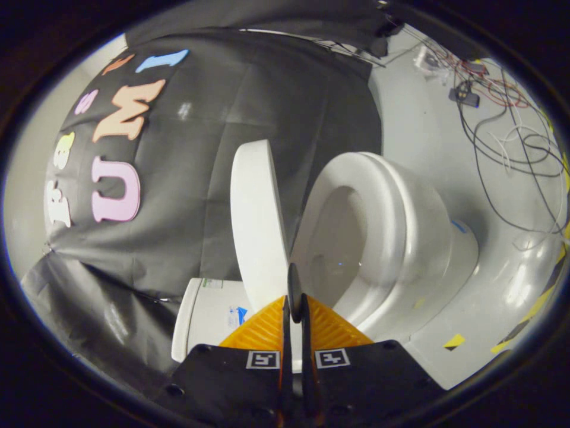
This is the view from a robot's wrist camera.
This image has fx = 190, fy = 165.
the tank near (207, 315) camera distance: 38.9 cm
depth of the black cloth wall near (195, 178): 63.6 cm
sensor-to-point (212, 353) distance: 6.2 cm
